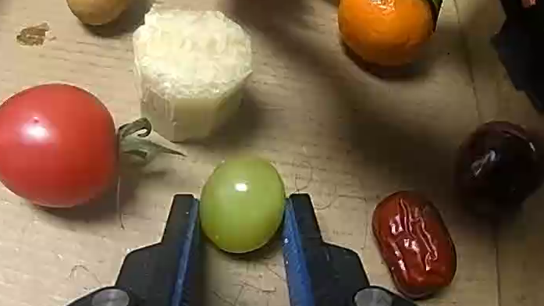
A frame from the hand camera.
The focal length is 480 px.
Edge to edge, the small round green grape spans 2.1 cm.
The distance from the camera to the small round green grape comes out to 11.4 cm.
